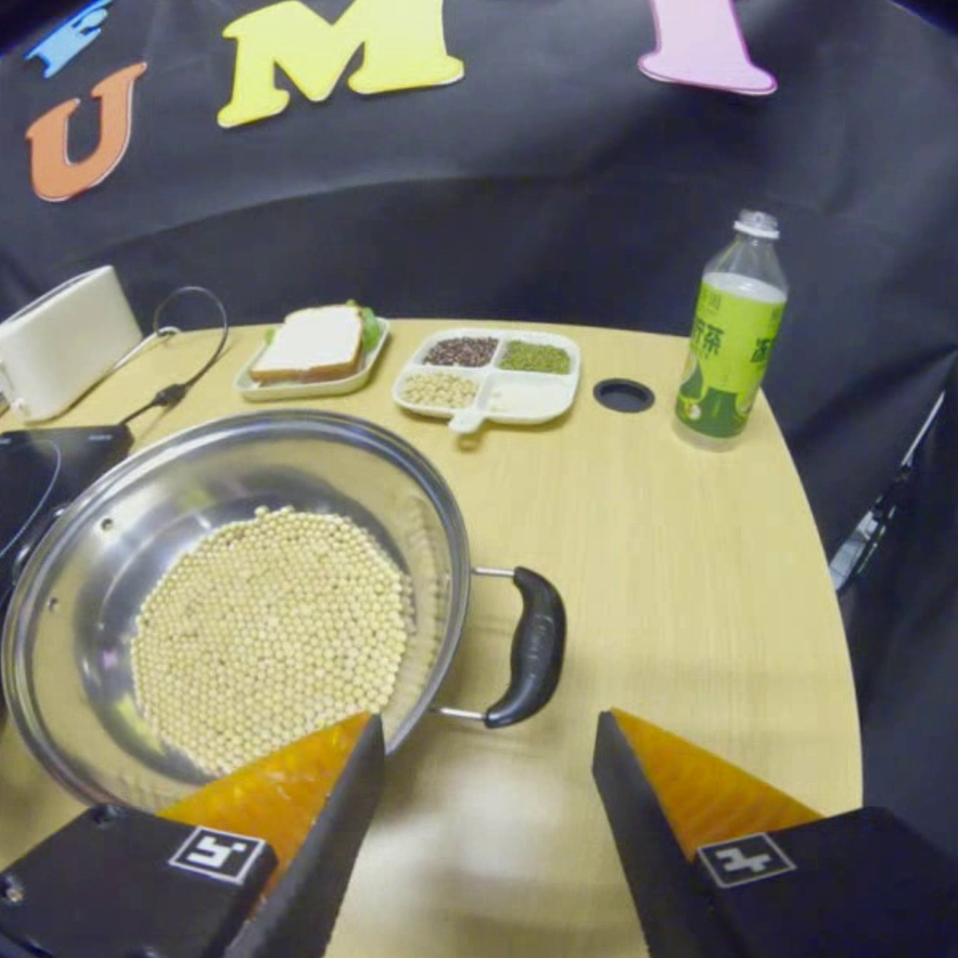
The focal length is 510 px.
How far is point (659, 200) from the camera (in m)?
0.50
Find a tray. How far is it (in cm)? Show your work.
Pixel: (525, 396)
Endpoints: (396, 380), (579, 380)
Apparent size = 579 - 396 = 183 px
True size ≈ 16.9 cm
Depth = focal length · true size / apparent size = 510 · 16.9 / 183 = 47.1 cm
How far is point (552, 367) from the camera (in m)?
0.46
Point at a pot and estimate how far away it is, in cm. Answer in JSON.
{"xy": [305, 459], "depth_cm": 31.0}
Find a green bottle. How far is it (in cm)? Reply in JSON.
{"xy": [737, 319], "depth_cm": 29.3}
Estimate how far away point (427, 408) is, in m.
0.41
